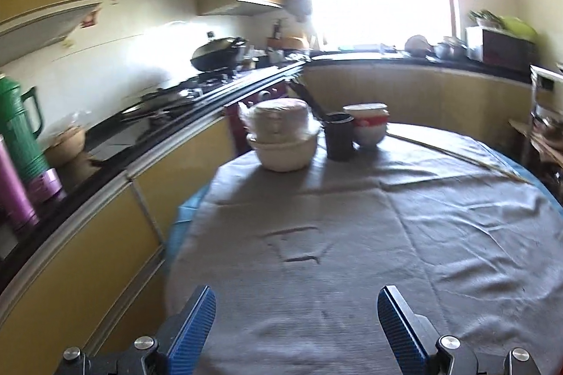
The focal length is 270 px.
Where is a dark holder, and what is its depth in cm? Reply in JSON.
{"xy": [339, 124], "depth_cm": 60.3}
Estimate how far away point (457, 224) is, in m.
0.41
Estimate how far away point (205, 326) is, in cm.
10.4
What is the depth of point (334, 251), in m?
0.41
